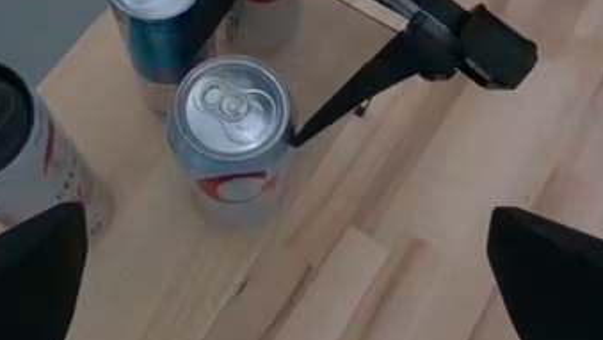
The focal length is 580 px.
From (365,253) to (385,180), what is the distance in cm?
7.2

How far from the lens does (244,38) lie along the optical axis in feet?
1.283

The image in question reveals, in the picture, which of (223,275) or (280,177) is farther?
(223,275)

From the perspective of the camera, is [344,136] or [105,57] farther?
[344,136]

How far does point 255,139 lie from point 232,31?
14.9 centimetres

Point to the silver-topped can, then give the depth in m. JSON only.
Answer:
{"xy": [233, 132], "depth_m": 0.265}

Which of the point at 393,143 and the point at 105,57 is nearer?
the point at 105,57

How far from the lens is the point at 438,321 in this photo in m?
0.518

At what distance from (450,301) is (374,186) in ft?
0.396

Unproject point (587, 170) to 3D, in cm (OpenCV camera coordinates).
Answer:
(27.3, -0.1, 57.7)

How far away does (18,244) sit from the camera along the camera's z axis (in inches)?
3.19

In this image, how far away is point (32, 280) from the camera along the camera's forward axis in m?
0.080

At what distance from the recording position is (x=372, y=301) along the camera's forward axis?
1.695 feet

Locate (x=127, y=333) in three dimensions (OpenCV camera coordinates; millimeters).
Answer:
(-106, 99, 347)

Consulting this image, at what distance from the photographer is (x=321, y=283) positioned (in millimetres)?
516

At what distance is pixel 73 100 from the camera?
15.17 inches

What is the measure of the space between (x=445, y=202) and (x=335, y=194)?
103 mm

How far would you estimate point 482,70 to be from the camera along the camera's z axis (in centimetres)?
23.6
